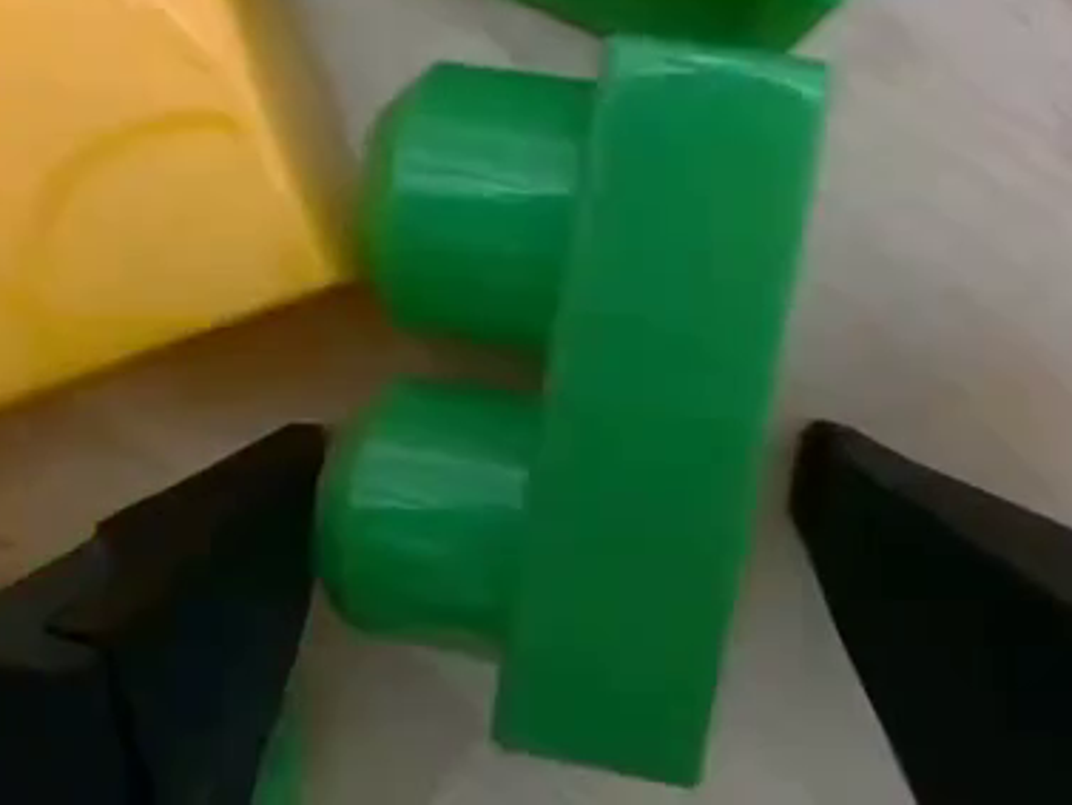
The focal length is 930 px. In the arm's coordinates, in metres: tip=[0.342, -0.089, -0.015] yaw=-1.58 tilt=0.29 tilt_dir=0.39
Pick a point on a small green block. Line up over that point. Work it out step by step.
Small green block: at (601, 408)
Spot straight below the gripper: (570, 454)
Error right in the picture ≈ 0.003 m
Error up in the picture ≈ 0.011 m
Picture right, in the arm's axes = (cos(yaw), sin(yaw)) = (cos(-1.58), sin(-1.58)) = (-0.009, -1.000)
Picture up, in the arm's axes = (-sin(yaw), cos(yaw)) = (1.000, -0.009)
Move = error right × picture right + error up × picture up = 0.003 × (-0.009, -1.000) + 0.011 × (1.000, -0.009) = (0.011, -0.003) m
New position = tip + move = (0.342, -0.089) + (0.011, -0.003) = (0.353, -0.092) m
Length of the move = √(0.011² + (-0.003)²) = 0.011 m
Lined up to begin with (within 0.02 m)? 0.011 < 0.02, so yes
